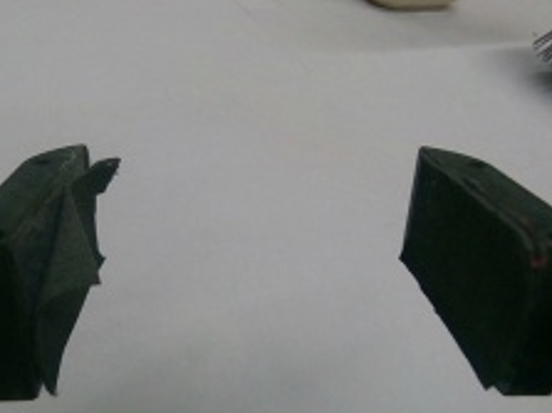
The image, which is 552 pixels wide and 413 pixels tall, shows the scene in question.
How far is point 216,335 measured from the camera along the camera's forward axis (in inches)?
6.13

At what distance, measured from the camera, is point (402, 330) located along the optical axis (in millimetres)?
173

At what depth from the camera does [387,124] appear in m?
0.27

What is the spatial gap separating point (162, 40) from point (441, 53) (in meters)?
0.17

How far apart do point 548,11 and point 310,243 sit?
363mm

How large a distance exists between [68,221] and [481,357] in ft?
0.24

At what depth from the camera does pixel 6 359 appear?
0.07m

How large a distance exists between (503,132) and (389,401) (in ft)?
0.59

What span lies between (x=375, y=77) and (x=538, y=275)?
23.6cm

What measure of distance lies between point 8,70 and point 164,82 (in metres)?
0.07

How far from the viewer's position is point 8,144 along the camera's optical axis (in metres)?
0.20

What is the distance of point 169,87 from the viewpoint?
0.25m

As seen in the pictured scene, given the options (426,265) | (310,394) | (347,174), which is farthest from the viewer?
(347,174)

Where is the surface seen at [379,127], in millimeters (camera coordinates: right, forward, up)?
(49, 262, 37)

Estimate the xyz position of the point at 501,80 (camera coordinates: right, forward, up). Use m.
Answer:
(0.132, 0.332, 0.074)

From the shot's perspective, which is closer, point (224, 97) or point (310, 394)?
point (310, 394)

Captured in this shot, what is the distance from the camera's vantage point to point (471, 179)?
0.320ft

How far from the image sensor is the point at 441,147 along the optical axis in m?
0.26

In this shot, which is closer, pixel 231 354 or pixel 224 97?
pixel 231 354

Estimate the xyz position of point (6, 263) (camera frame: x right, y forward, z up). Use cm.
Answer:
(-3.7, 7.0, -0.8)

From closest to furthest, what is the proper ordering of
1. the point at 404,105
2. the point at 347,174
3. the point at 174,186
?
the point at 174,186 < the point at 347,174 < the point at 404,105

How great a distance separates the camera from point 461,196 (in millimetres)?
95

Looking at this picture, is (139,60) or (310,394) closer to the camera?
(310,394)
